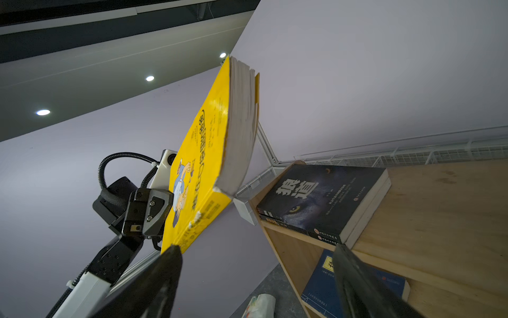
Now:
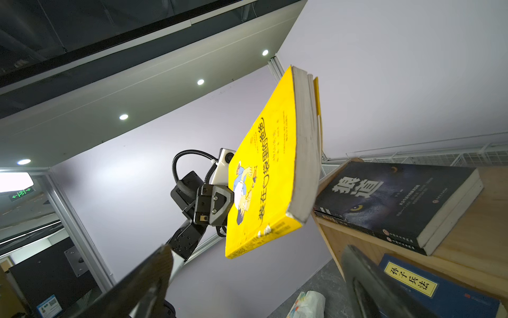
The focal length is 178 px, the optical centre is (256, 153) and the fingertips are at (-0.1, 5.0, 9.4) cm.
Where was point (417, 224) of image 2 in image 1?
[340, 221]
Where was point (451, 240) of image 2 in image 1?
[367, 233]
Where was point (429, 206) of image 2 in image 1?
[350, 203]
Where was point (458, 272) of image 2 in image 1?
[372, 262]
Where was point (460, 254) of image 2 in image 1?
[373, 245]
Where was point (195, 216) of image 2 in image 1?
[124, 226]
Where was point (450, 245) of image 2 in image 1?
[366, 238]
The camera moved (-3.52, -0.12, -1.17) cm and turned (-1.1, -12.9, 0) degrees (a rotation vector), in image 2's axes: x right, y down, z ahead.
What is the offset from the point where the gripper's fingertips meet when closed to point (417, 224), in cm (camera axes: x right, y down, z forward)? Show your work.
Same point in image 1: (340, 221)
Lens distortion: small
With the camera's turn undone = (340, 221) rotated by (1.1, 12.9, 0) degrees = (395, 227)
Disparity in x = 395 − 417 = -22 px
Pixels from centre = 395 − 256 = 139 px
Depth = (focal length × move right − pixels from centre × move ahead) / disparity = (178 × (-3.52) − 139 × (-1.17)) / (-22) = (-626.56 − (-162.63)) / (-22) = -463.93 / (-22) = 21.1 cm
Right of the camera ≈ 19.1 cm
Down from the camera ≈ 7.9 cm
Offset = (right, down, depth) − fingertips = (19.1, 7.9, 21.1) − (-0.1, 5.0, 9.4) = (19.2, 2.9, 11.7) cm
Between the fingers? no
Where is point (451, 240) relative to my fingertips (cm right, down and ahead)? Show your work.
Same point in image 1: (367, 233)
Lens distortion: small
With the camera's turn undone = (367, 233) rotated by (1.1, 12.9, 0) degrees = (431, 244)
Disparity in x = 431 − 451 = -20 px
Pixels from centre = 431 − 256 = 175 px
Depth = (focal length × move right − pixels from centre × move ahead) / disparity = (178 × (-3.52) − 175 × (-1.17)) / (-20) = (-626.56 − (-204.75)) / (-20) = -421.81 / (-20) = 21.1 cm
Right of the camera ≈ 23.2 cm
Down from the camera ≈ 9.7 cm
Offset = (right, down, depth) − fingertips = (23.2, 9.7, 21.1) − (-0.1, 5.0, 9.4) = (23.3, 4.7, 11.7) cm
Between the fingers? no
